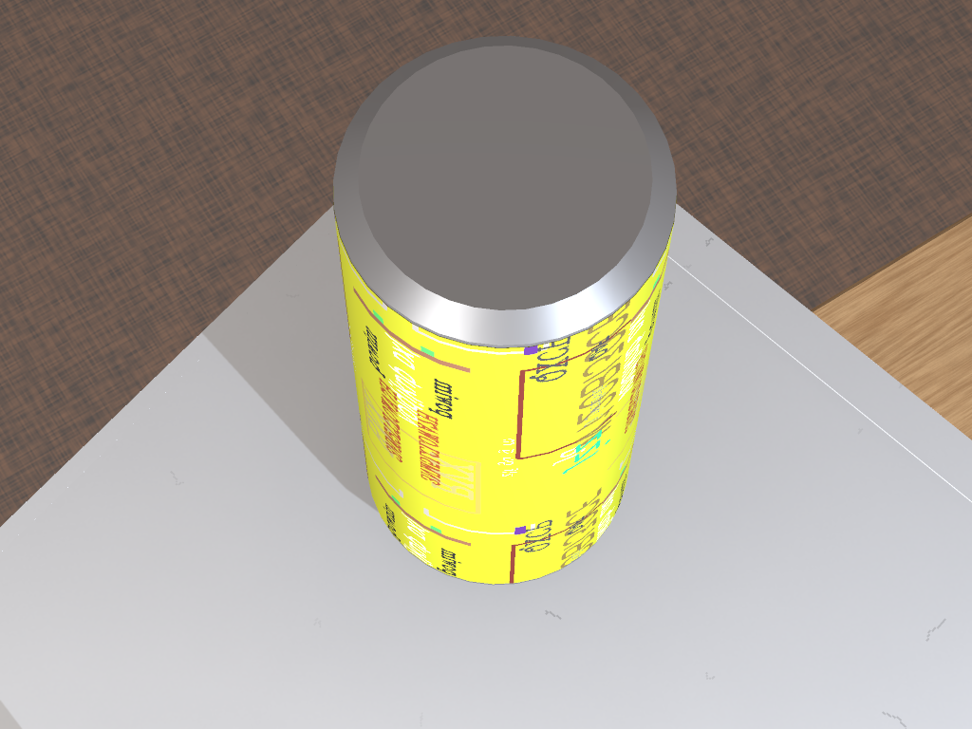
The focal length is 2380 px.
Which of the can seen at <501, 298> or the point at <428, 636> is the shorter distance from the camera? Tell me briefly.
Closer: the can seen at <501, 298>

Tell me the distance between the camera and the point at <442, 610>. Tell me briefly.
47.6cm or so.

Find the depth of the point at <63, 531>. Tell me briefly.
48.2cm.

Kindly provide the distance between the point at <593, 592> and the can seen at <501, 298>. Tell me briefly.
Roughly 13.6cm in a straight line.

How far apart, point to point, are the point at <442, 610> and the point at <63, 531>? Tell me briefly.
roughly 7.9cm

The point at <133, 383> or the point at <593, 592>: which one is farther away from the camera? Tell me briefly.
I think the point at <133, 383>.

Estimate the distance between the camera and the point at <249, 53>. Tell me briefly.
About 181.0cm from the camera.

